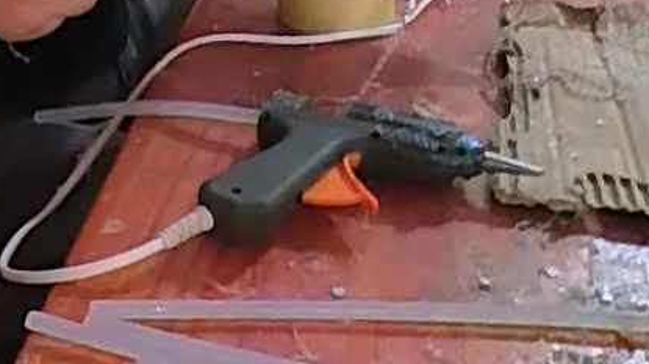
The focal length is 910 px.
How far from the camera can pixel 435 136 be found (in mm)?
437

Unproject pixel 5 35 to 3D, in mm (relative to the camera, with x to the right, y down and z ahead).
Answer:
(-182, -84, 503)

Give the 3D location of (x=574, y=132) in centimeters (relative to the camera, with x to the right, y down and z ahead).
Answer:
(12.9, -2.6, 48.7)

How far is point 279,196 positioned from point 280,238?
1.9 cm

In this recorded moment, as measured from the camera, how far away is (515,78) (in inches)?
21.27

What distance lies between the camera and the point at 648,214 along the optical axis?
43.4 cm

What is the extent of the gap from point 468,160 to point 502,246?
4.9 cm

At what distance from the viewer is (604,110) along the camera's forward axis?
512 mm

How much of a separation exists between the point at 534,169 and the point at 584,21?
226 mm

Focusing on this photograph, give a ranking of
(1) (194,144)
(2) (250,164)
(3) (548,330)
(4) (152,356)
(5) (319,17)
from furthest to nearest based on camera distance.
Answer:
1. (5) (319,17)
2. (1) (194,144)
3. (2) (250,164)
4. (3) (548,330)
5. (4) (152,356)

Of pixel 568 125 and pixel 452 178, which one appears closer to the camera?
pixel 452 178

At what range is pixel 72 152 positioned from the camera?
61.5 cm

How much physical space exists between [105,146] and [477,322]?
25.0 cm

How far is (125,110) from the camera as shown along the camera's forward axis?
0.51 metres

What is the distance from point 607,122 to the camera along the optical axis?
50.0 cm

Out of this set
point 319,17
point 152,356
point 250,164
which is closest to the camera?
point 152,356

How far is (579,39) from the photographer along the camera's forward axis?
607 mm

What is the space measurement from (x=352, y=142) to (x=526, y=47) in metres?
0.18

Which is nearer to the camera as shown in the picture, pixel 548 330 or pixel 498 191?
pixel 548 330

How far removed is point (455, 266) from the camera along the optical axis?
39.6 centimetres

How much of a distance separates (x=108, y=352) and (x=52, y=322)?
2.6 centimetres

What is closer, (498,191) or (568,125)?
(498,191)

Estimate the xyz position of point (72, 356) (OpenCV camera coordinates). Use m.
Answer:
(-0.094, 0.066, 0.335)
